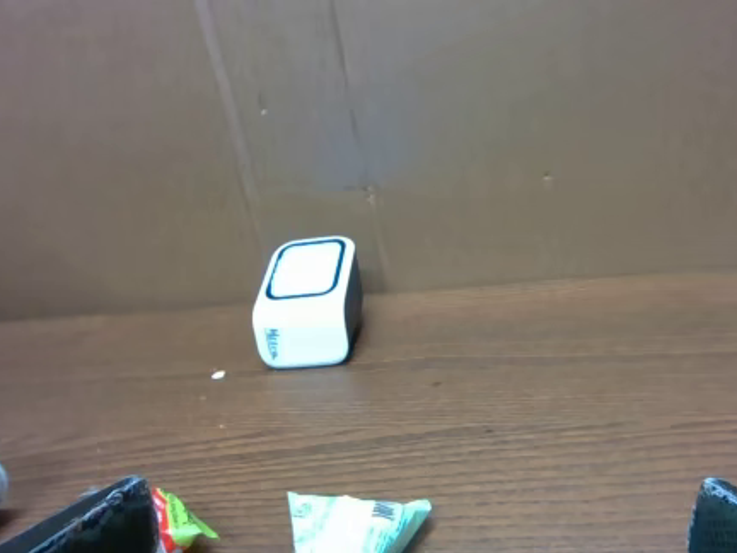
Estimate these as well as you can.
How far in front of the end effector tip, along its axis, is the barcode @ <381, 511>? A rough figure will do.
Approx. 15 centimetres.

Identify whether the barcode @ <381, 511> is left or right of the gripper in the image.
Left.

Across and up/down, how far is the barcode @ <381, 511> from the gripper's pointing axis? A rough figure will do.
Left by 2 centimetres and down by 15 centimetres.

